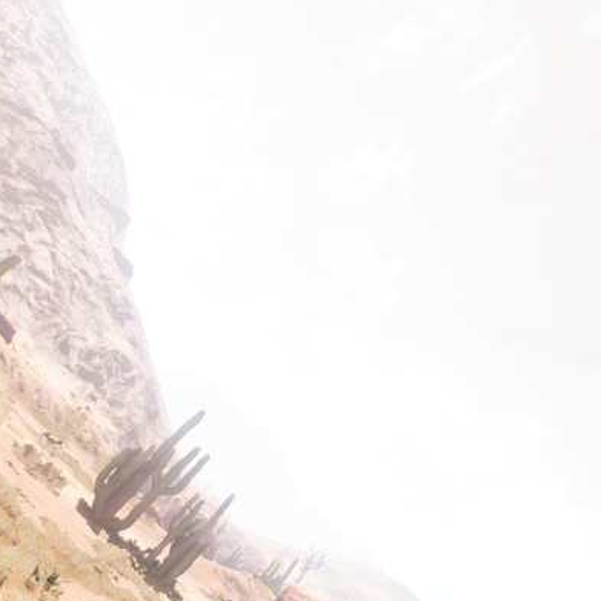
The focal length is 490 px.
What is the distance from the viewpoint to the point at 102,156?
274 ft

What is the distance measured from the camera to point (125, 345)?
57105mm

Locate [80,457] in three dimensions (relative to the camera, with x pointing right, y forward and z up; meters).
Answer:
(-12.78, 28.94, -9.34)

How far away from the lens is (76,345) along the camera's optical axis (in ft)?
155

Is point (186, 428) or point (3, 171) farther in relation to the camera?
point (3, 171)

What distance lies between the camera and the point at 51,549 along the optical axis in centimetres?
1011

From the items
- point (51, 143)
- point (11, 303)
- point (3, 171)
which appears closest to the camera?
point (11, 303)

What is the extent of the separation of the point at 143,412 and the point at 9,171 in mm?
26846

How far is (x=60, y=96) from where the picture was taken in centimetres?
7538

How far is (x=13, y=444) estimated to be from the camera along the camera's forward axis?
671 inches

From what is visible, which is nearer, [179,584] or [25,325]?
[179,584]

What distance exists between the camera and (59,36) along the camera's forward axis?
79.5 m

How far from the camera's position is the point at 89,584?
10050 mm

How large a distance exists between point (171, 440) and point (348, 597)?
230 ft

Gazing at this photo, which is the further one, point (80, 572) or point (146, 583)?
point (146, 583)

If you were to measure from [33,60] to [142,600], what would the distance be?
76.8 m

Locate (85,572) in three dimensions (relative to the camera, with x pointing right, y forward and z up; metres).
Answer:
(-4.62, 10.45, -5.92)

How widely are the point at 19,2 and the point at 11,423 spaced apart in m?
71.5

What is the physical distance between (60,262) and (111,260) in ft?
43.9

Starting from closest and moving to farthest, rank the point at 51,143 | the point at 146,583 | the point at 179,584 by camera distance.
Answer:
the point at 146,583, the point at 179,584, the point at 51,143

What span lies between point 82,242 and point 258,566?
147 feet

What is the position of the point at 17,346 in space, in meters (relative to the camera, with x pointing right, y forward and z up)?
(-21.65, 39.13, -3.82)

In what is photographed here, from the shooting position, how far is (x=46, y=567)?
9354mm
